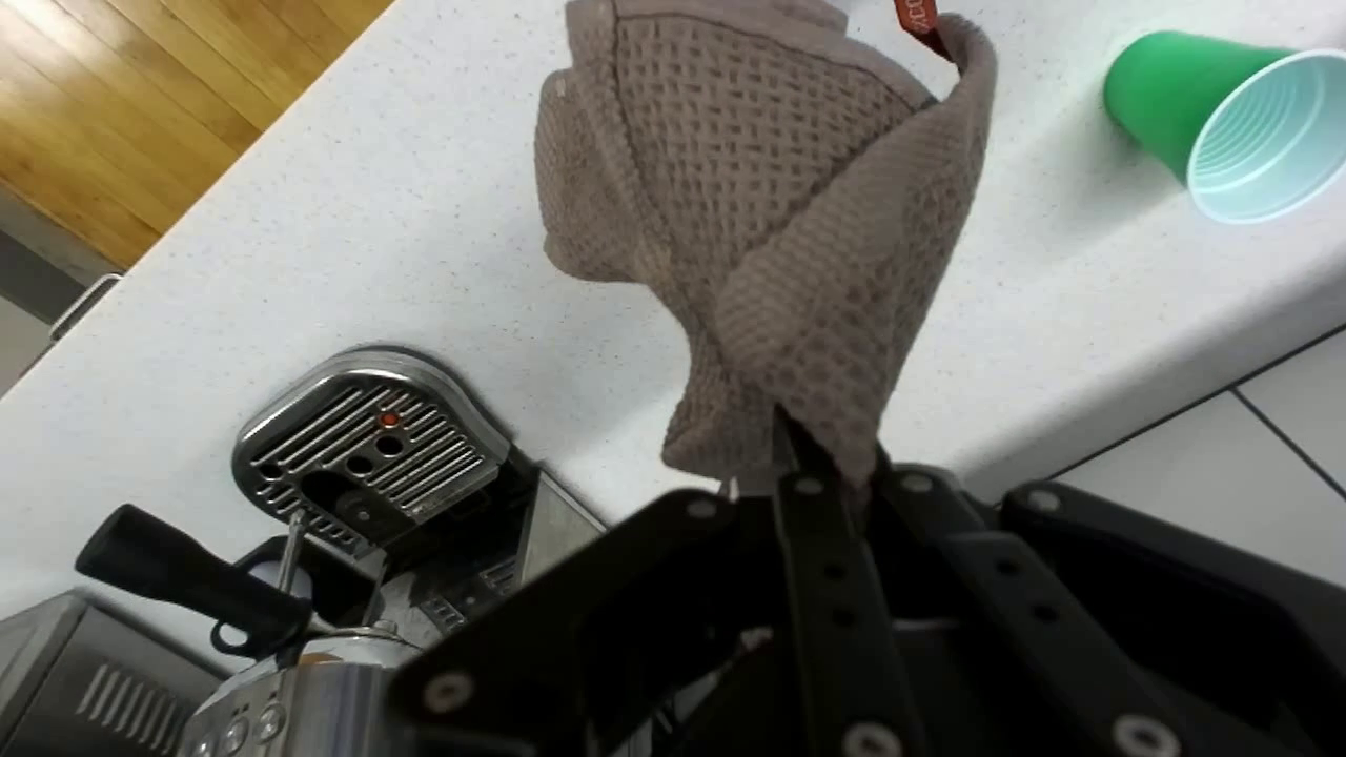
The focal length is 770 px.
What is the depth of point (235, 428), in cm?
59.5
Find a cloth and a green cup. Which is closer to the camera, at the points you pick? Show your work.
Cloth: at (759, 166), depth ≈ 14.9 cm
Green cup: at (1236, 127), depth ≈ 43.9 cm
Compare the depths: 14.9 < 43.9
Closer to the camera: cloth
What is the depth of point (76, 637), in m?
0.658
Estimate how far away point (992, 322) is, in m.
0.592
